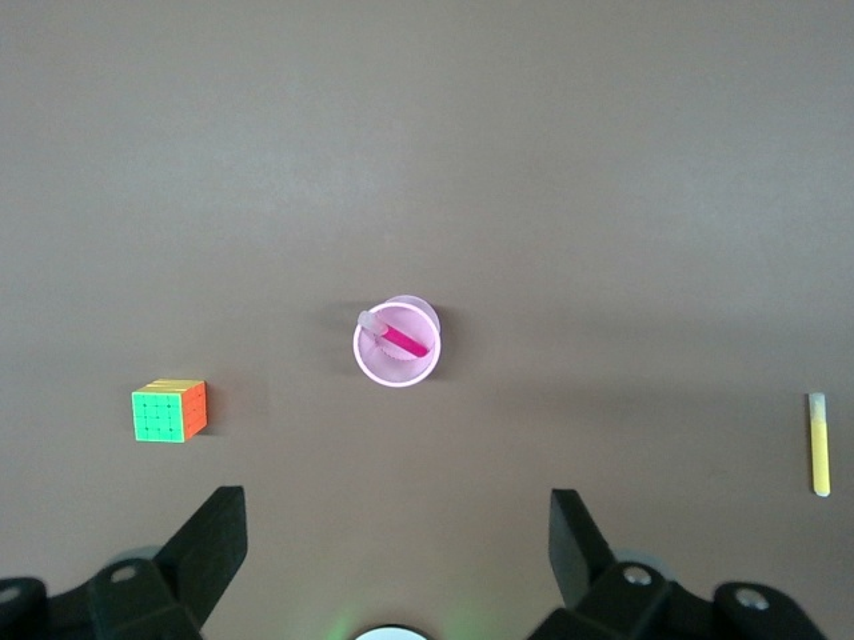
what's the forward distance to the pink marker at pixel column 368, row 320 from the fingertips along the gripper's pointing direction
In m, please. Approx. 0.381 meters
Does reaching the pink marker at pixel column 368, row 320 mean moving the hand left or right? Left
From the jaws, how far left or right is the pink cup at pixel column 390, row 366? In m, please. Left 0.036 meters
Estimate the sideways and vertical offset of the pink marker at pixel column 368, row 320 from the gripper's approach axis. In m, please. Left 0.055 meters, up 0.034 meters
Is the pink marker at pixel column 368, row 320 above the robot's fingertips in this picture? Yes
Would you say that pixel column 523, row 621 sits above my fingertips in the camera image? No
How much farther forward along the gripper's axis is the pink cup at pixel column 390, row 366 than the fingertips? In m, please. Approx. 0.428 meters
